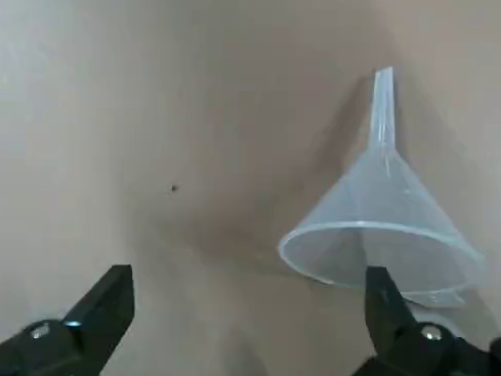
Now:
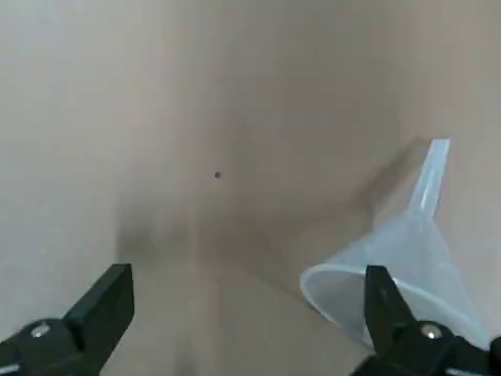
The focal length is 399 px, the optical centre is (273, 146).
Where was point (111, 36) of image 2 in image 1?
[33, 93]
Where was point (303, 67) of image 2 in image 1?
[224, 52]
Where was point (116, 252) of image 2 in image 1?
hidden
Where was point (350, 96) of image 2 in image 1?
[280, 62]
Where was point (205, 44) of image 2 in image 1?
[124, 67]
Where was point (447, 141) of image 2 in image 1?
[390, 69]
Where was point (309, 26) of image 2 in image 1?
[217, 12]
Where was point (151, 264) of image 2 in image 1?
[142, 287]
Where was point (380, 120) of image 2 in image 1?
[317, 73]
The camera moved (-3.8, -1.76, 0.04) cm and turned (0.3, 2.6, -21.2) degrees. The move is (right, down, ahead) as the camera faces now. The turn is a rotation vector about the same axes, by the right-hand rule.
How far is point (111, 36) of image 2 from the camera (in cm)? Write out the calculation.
Match in image 1: (33, 93)
Lens distortion: small
Without the rotation = (33, 93) rotated by (-0.3, -2.6, 21.2) degrees = (45, 5)
Shift in x = 45 - 111 = -66 px
Pixels from centre = 45 - 273 = -228 px
Depth = (focal length · move right - pixels from centre · move ahead) / shift = (399 · (-3.8) - (-228) · 0.04) / (-66) = (-1516.2 - (-9.12)) / (-66) = -1507.08 / (-66) = 22.8 cm
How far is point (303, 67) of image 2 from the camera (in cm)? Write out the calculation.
Match in image 1: (224, 52)
Lens distortion: small
Without the rotation = (224, 52) rotated by (-0.3, -2.6, 21.2) degrees = (243, 39)
Shift in x = 243 - 303 = -60 px
Pixels from centre = 243 - 273 = -30 px
Depth = (focal length · move right - pixels from centre · move ahead) / shift = (399 · (-3.8) - (-30) · 0.04) / (-60) = (-1516.2 - (-1.2)) / (-60) = -1515 / (-60) = 25.2 cm
